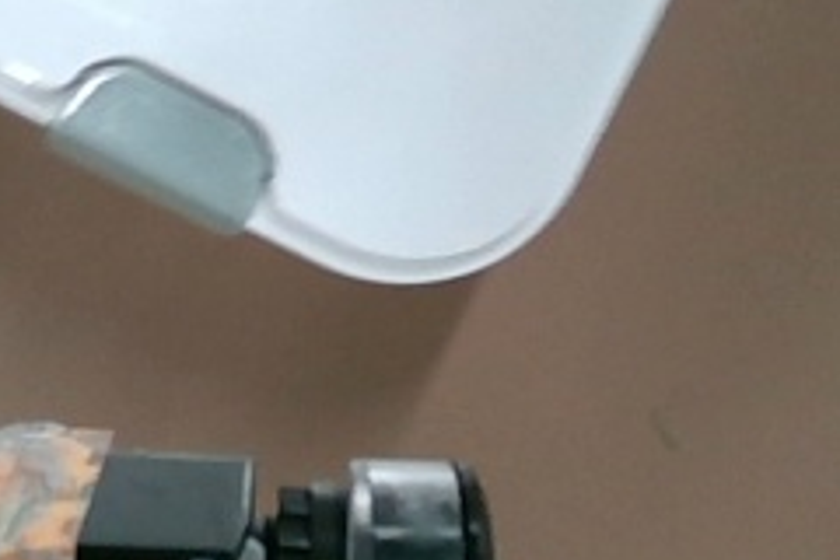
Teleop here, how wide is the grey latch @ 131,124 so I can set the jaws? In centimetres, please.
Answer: Around 3.3 cm across.
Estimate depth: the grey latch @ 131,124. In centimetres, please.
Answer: Close to 40.0 cm.
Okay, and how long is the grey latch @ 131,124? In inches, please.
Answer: Probably 2.5 in.
